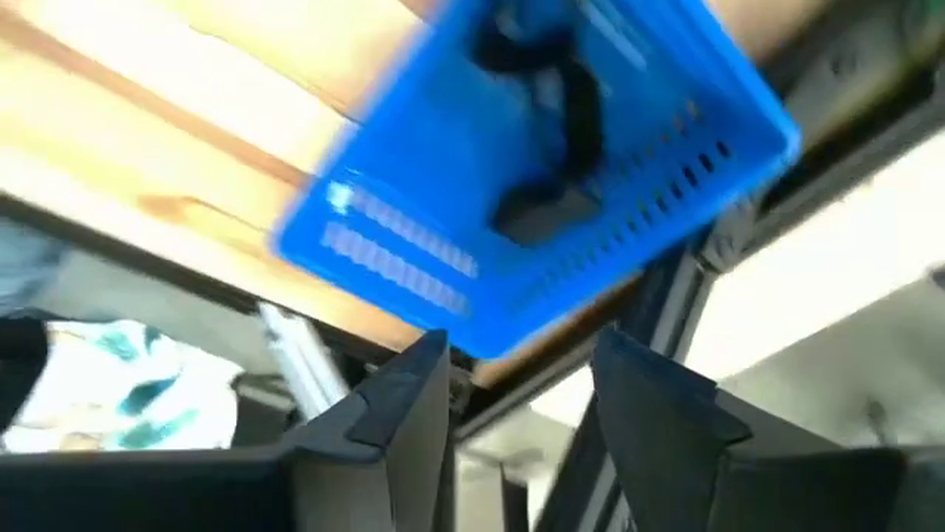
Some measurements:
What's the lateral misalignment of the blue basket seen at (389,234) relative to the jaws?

0.053 meters left

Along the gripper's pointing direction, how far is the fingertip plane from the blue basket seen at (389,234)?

about 0.113 meters

